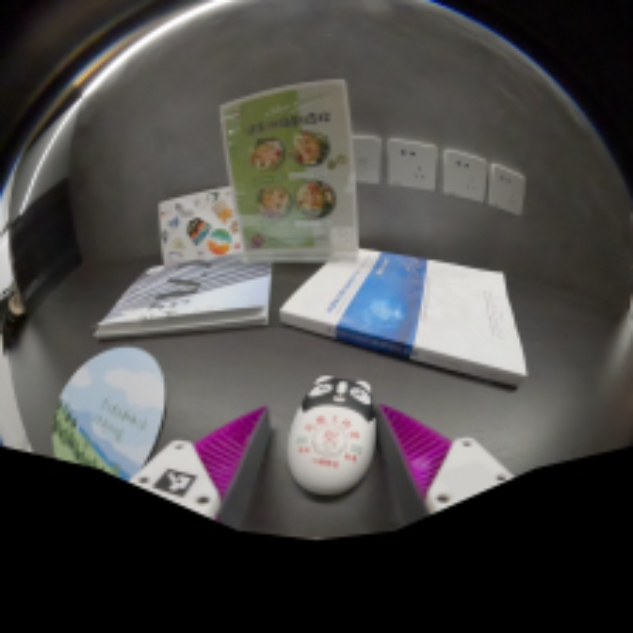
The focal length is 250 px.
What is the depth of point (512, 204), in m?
0.327
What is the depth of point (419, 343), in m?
0.239
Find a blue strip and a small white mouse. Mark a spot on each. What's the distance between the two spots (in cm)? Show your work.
Blue strip: at (382, 315), depth ≈ 27.7 cm
Small white mouse: at (332, 433), depth ≈ 12.7 cm
Difference across the image ≈ 9.4 cm
Depth difference = 27.7 − 12.7 = 15.0 cm
Straight-line distance = √(difference across the image² + depth difference²) = √(9.4² + 15.0²) = 17.7 cm
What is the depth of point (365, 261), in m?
0.394
